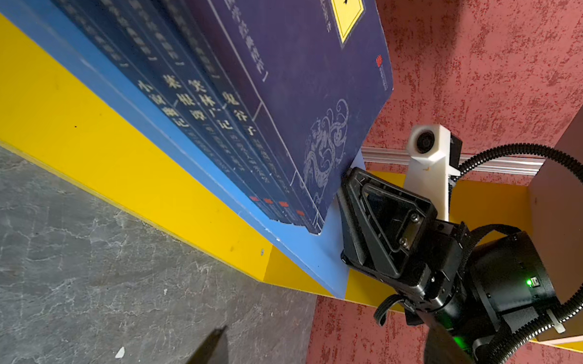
Need depth of the point at (398, 85) from the camera. I need it in meters. 0.675 m
If I'm looking through this camera, how far away is the point at (414, 309)? I need it in meters. 0.301 m
Which is the more faraway one, the point at (471, 129) or the point at (542, 196)? the point at (471, 129)
Let me check the distance from the point at (45, 253) to the point at (32, 265). I need it in meters. 0.009 m
From where this photo was taken, how far away is the point at (42, 23)? I need it in meters. 0.097 m
how far away is the point at (45, 253) from the camera in this shot
I need it in meters. 0.249 m
What depth would a depth sensor at the camera report for the point at (32, 265)? I need it in meters. 0.243 m
